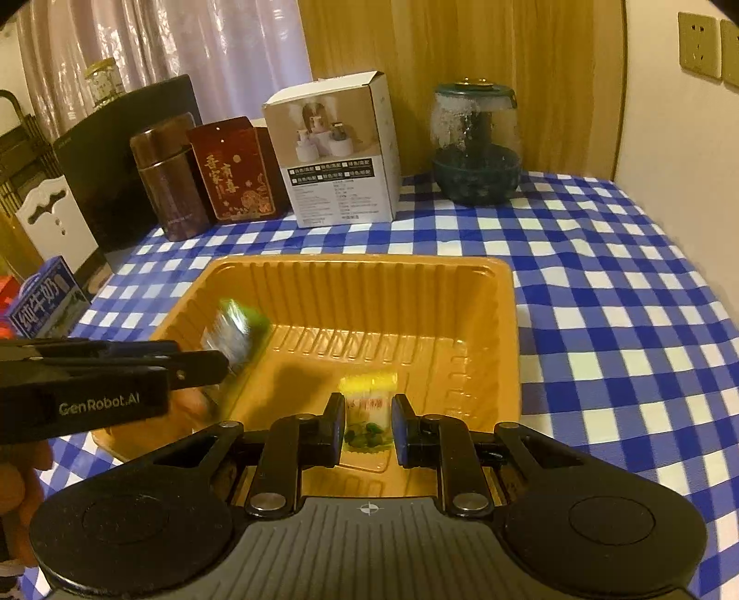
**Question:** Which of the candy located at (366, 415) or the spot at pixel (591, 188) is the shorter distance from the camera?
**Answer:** the candy located at (366, 415)

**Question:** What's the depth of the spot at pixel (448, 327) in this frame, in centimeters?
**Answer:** 27.7 centimeters

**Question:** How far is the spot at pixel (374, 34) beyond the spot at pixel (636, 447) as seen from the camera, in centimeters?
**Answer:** 18.6 centimeters

